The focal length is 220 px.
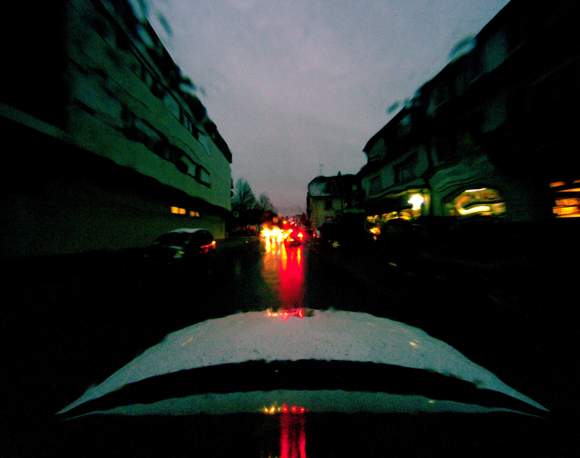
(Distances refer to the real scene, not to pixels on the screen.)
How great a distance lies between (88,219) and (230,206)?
72.0 feet

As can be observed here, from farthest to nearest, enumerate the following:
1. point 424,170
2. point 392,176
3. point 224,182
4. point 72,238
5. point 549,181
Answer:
point 224,182
point 392,176
point 424,170
point 549,181
point 72,238

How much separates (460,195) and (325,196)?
23.3 meters

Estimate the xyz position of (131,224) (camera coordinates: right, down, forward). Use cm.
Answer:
(-740, -15, 985)

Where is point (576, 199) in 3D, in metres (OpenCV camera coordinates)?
(9.06, -0.89, 6.95)

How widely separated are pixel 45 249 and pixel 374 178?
21.1 metres

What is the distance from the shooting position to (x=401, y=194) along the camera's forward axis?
51.4 feet

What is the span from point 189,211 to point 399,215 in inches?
624

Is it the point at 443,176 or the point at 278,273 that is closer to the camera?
the point at 278,273

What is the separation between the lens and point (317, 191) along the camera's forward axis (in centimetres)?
3479

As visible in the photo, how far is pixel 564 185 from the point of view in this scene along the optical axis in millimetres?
7363

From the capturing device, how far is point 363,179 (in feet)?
75.2

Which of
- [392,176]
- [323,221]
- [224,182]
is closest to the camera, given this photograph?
[392,176]

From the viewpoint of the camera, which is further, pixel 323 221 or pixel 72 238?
pixel 323 221

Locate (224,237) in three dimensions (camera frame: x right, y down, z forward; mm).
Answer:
(-8196, 1191, 25753)

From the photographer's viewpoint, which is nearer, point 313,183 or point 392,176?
point 392,176

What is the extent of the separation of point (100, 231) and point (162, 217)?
4367 mm

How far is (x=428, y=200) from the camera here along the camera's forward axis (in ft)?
43.3

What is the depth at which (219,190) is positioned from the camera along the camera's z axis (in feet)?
69.5

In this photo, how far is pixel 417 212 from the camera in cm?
1521

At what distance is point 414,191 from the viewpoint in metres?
14.5

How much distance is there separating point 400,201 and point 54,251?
18.2 meters

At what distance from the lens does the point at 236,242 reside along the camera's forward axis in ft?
97.1
